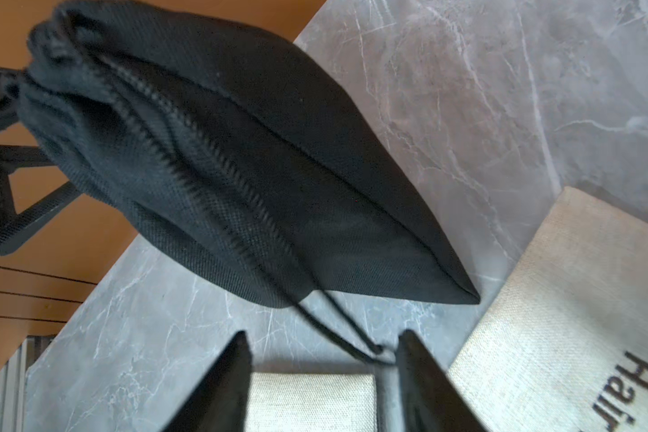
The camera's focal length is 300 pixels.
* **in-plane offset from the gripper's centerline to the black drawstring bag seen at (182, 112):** Left by 4 centimeters and up by 7 centimeters.
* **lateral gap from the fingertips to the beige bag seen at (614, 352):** Right by 14 centimeters.
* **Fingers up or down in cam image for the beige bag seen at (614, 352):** Down.
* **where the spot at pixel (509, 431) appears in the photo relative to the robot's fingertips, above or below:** Below.
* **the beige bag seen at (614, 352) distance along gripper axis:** 3 centimeters.
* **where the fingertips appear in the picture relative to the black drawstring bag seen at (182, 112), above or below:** Below.
